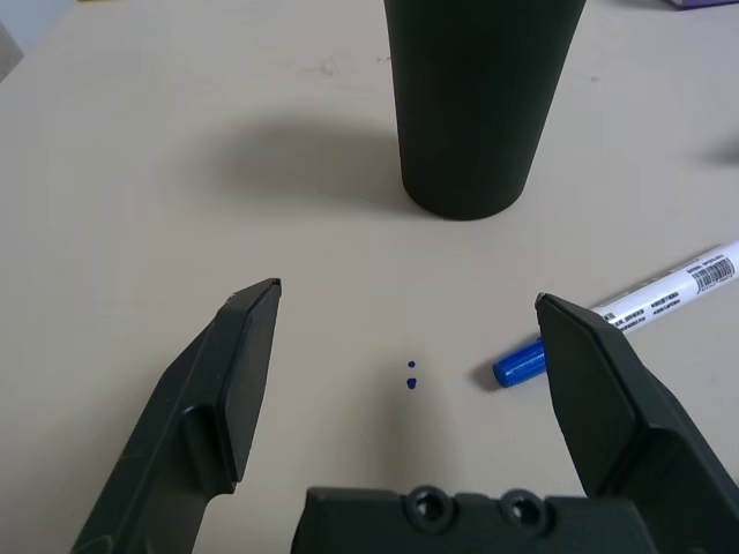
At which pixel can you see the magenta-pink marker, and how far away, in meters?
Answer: I can't find the magenta-pink marker in this picture.
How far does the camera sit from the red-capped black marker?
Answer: No red-capped black marker in view, so I can't say.
Where in the image do you see a blue-capped marker, and how far from the camera (in meters)?
Answer: (622, 312), 0.175 metres
What's the depth to the spot at (282, 133)?
Answer: ~0.309 metres.
